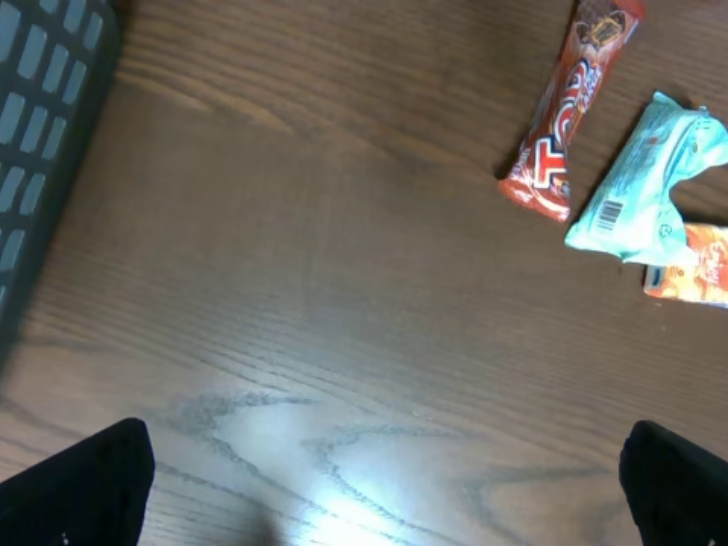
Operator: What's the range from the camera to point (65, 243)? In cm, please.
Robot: Approximately 36.3cm.
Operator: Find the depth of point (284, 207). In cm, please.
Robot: Looks like 36.0cm.
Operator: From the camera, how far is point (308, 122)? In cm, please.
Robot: That's 35.9cm.
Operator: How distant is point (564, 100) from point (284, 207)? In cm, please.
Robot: Around 21.0cm.
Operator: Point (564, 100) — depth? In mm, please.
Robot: Approximately 332mm.
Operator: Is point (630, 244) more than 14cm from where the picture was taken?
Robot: Yes
